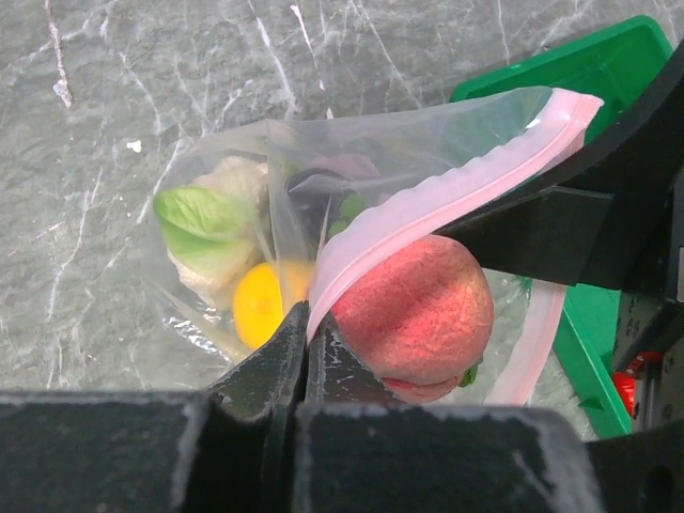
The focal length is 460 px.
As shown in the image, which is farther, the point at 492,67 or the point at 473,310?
the point at 492,67

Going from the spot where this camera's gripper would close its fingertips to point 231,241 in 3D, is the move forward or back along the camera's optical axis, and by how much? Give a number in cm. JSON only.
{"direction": "forward", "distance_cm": 15.1}

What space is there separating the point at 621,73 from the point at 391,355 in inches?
19.91

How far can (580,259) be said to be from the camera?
17.8cm

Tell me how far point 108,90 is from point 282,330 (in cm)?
38.3

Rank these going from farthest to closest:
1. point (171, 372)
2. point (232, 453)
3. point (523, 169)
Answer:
point (171, 372), point (523, 169), point (232, 453)

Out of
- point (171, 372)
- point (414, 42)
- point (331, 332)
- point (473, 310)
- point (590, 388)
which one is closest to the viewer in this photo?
point (331, 332)

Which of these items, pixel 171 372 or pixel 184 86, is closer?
pixel 171 372

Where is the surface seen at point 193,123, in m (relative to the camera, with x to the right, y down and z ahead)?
(-0.134, -0.120, 0.413)

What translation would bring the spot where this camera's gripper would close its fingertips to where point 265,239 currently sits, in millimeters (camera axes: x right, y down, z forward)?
(-44, -30, 168)

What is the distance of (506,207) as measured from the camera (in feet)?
0.56

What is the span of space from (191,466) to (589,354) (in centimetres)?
41.6

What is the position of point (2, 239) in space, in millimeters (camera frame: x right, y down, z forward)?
(-276, -13, 366)

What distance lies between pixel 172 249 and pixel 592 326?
39.7cm

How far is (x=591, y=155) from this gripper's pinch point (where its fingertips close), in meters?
0.10

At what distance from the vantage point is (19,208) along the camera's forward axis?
0.37 m

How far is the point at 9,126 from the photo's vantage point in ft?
1.25

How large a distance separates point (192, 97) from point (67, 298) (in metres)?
0.20

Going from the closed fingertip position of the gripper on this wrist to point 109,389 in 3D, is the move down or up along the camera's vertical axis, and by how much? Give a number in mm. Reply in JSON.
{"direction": "down", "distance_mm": 88}

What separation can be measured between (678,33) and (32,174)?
70.6cm

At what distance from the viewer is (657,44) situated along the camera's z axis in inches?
18.06

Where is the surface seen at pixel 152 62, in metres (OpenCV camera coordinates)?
(-0.173, -0.177, 0.416)

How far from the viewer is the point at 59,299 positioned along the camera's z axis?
36.6cm

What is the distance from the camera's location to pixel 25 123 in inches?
15.12

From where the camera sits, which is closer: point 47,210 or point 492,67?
point 47,210

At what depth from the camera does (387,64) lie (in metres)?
0.46

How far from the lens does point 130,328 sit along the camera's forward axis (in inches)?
14.71
